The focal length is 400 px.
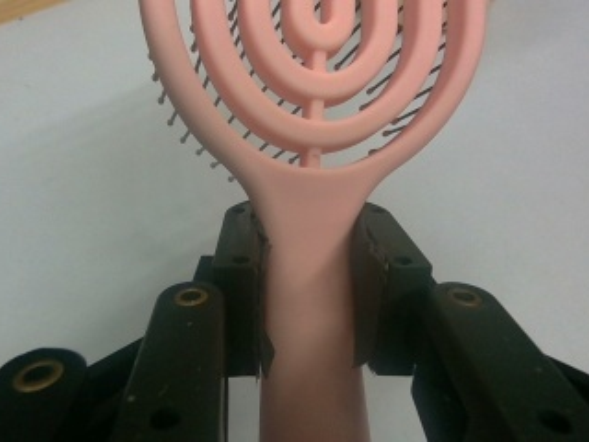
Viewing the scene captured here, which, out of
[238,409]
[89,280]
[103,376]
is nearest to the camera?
[103,376]

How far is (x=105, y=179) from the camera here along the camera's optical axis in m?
0.202

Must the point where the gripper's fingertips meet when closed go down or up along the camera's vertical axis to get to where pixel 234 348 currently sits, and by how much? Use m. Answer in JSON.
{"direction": "down", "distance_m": 0.017}

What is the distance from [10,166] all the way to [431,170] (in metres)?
0.225

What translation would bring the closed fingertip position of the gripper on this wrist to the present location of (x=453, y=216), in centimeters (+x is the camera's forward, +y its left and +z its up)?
(9.1, -7.7, 1.0)

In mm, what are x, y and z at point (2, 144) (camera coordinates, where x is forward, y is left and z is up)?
(209, 161, 42)

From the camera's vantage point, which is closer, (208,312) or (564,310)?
(208,312)

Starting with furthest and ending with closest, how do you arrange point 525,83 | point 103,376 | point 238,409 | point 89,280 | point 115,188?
point 525,83, point 115,188, point 89,280, point 238,409, point 103,376

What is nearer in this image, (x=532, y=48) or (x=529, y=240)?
(x=529, y=240)

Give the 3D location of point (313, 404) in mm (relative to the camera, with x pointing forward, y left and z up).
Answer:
(76, -4, -35)

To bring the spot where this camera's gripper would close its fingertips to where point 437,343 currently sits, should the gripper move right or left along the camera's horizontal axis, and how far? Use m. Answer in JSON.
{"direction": "right", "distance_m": 0.022}

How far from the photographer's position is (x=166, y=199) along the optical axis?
19.9cm

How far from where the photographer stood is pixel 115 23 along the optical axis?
261 mm

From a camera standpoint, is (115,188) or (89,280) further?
(115,188)

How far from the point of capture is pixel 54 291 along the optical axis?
0.566 ft

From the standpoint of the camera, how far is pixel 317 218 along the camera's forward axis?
7.8 cm

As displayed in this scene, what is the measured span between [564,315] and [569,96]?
0.463ft

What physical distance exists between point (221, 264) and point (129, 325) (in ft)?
0.376

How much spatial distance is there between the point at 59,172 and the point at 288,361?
0.183 metres

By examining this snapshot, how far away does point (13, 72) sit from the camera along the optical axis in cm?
23.5

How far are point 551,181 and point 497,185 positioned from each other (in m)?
0.029

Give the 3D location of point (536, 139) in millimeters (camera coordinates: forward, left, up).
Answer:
(233, -135, 46)

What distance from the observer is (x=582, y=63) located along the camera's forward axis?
0.265 m

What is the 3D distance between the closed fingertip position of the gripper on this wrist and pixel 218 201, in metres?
0.097

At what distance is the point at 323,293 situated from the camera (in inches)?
3.27

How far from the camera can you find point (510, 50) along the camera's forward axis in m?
0.267
